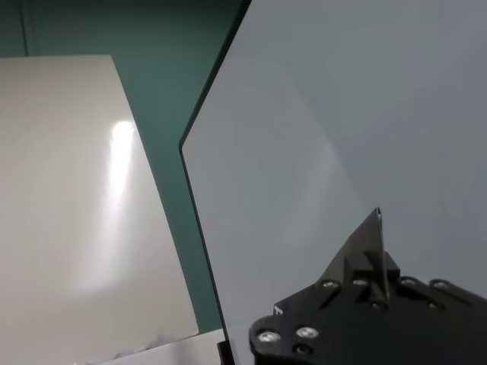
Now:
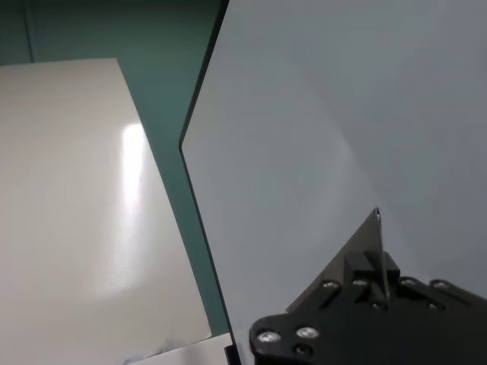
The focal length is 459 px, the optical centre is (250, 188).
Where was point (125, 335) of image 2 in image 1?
[116, 330]
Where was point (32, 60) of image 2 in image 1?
[26, 54]
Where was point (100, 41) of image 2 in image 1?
[95, 37]
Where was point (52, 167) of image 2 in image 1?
[45, 162]
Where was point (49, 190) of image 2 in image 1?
[43, 184]
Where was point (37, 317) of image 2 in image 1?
[29, 310]
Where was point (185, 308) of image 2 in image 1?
[175, 305]
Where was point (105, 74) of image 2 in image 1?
[100, 70]
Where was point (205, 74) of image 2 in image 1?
[211, 80]
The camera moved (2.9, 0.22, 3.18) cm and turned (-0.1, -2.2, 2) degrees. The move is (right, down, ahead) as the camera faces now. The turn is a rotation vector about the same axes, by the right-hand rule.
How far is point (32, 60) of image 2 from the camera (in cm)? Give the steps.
In image 1: (26, 54)
Lens distortion: small
Without the rotation = (26, 54) rotated by (0.1, 2.2, -2) degrees = (43, 63)
Parallax in x = 43 − 32 = 11 px
Pixels from centre = 43 − 250 = -207 px
Depth = (focal length × move right − pixels from centre × move ahead) ÷ parallax = (459 × 2.9 − (-207) × 3.18) ÷ 11 = (1331.1 − (-658.26)) ÷ 11 = 1989.36 ÷ 11 = 180.9 cm
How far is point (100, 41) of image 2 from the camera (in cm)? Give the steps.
In image 1: (95, 37)
Lens distortion: small
Without the rotation = (95, 37) rotated by (0.1, 2.2, -2) degrees = (109, 43)
Parallax in x = 109 − 100 = 9 px, too small to triangulate
Estimated depth ≈ 197.9 cm
